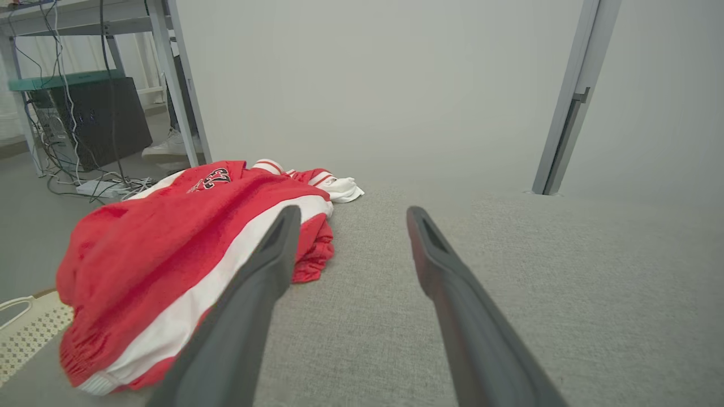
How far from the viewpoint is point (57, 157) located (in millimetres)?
1477

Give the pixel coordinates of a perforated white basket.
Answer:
(27,334)

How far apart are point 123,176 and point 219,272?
1.630 m

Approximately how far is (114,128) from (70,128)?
0.196 metres

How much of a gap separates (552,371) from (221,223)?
0.968 feet

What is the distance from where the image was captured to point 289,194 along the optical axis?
1.022 ft

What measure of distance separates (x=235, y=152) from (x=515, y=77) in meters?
0.805

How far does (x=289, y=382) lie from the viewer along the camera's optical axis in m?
0.192

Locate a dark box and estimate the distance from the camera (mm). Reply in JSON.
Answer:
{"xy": [91, 122], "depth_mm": 1499}

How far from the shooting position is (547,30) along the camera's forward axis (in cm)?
55.7

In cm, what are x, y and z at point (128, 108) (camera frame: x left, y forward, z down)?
(142.7, 165.7, -55.0)

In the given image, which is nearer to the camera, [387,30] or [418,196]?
[418,196]

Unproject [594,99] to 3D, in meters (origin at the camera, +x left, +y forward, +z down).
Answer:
(-0.524, 0.591, -0.219)

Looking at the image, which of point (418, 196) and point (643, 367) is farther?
point (418, 196)

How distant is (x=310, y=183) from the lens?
1.361 feet

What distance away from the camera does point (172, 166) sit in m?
1.348

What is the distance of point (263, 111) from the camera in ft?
2.629

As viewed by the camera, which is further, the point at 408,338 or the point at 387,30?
the point at 387,30

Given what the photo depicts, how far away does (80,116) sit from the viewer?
144.9 centimetres
